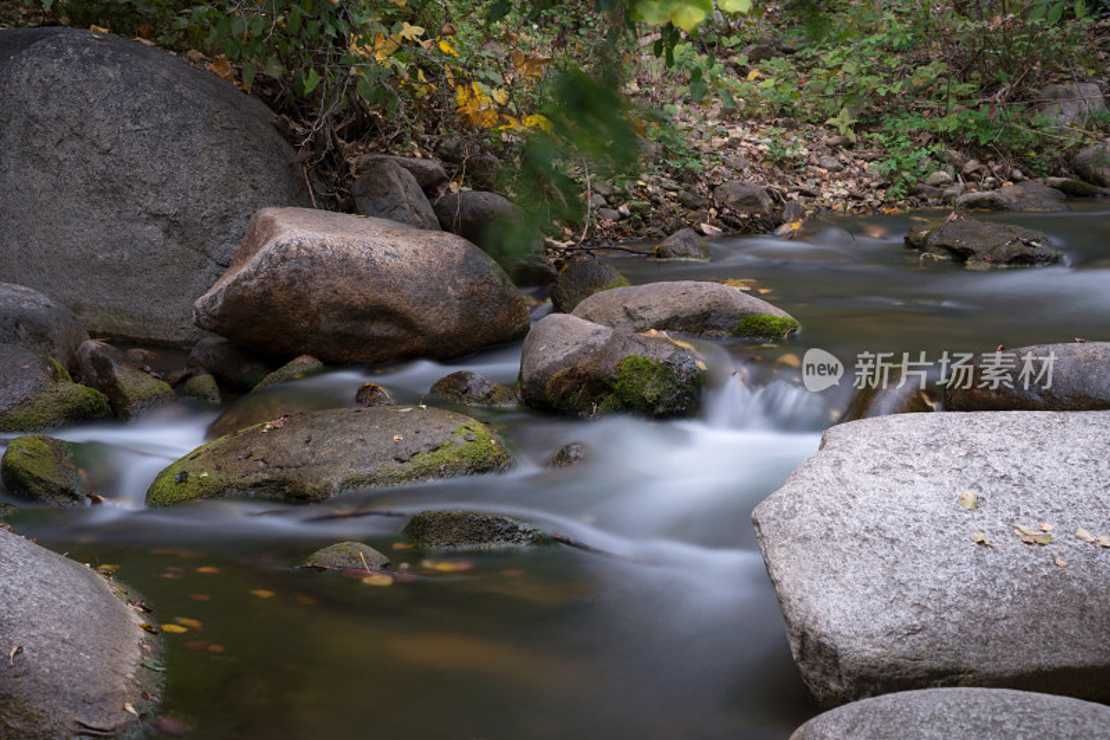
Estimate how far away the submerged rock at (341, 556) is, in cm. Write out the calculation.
Edge pixels: (306, 559), (390, 563)
Physical size: about 33.9 cm
Size in the image = sqrt((390 - 306)^2 + (563 - 559)^2) = 84 px
Focal length: about 880 px
Depth = focal length * physical size / size in the image = 880 * 33.9 / 84 = 355.1 cm
